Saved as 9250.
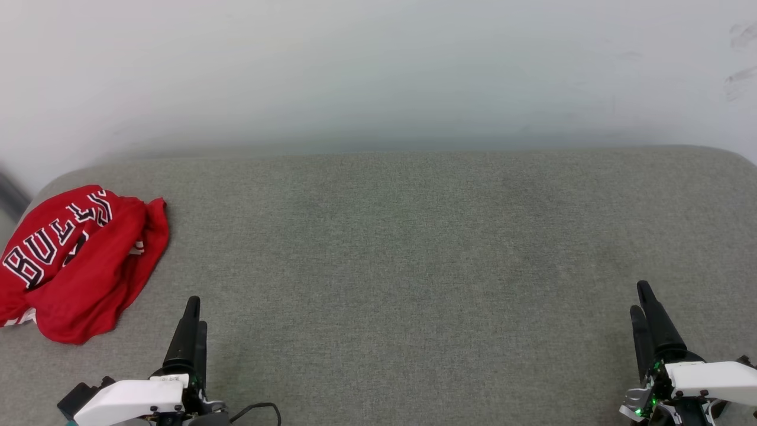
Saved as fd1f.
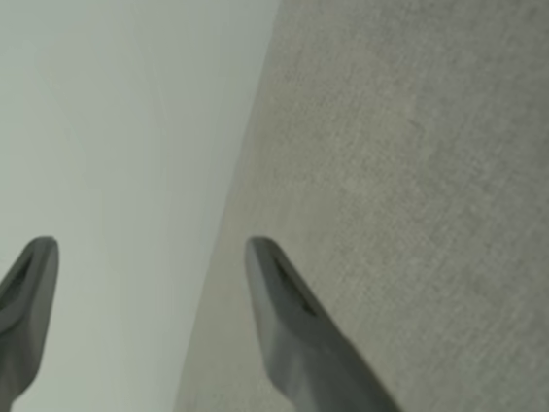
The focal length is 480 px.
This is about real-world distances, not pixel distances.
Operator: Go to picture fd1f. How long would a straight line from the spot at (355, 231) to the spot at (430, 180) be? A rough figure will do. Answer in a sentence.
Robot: The spot at (430, 180) lies at a distance from the spot at (355, 231) of about 50 millimeters.
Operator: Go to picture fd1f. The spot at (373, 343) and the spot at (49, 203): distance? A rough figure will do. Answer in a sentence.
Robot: The direct distance between the spot at (373, 343) and the spot at (49, 203) works out to 499 millimeters.
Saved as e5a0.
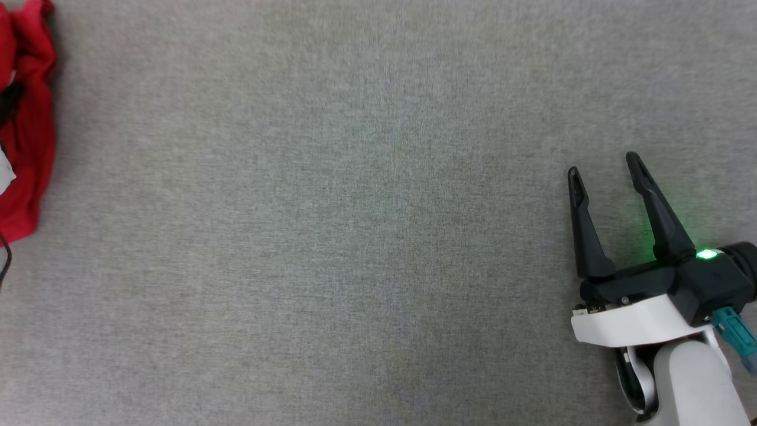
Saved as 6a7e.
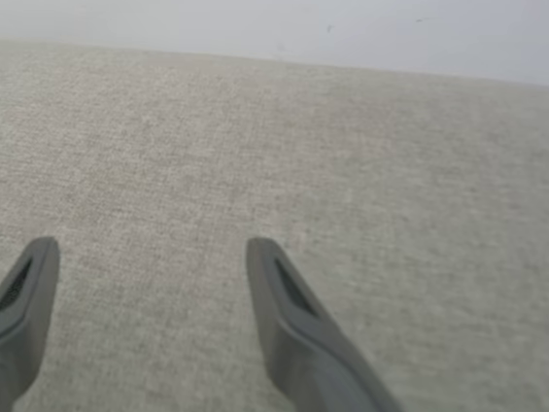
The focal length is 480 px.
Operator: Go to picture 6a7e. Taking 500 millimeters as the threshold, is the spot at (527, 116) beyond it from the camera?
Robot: no
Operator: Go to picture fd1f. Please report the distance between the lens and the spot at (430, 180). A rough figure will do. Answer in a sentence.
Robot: The range from the camera to the spot at (430, 180) is 198 millimeters.
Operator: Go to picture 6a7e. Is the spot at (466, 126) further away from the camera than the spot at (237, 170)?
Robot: yes
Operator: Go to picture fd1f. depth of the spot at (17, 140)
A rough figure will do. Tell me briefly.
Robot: The spot at (17, 140) is at a depth of 530 millimeters.
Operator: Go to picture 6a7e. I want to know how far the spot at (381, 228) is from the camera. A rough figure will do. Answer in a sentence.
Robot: The distance from the camera to the spot at (381, 228) is 149 millimeters.
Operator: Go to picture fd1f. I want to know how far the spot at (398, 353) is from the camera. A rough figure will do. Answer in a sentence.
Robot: The spot at (398, 353) lies at roughly 203 millimeters from the camera.
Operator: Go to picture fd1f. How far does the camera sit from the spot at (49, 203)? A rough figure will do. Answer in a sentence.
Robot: Looking through the camera, the spot at (49, 203) is about 581 millimeters away.
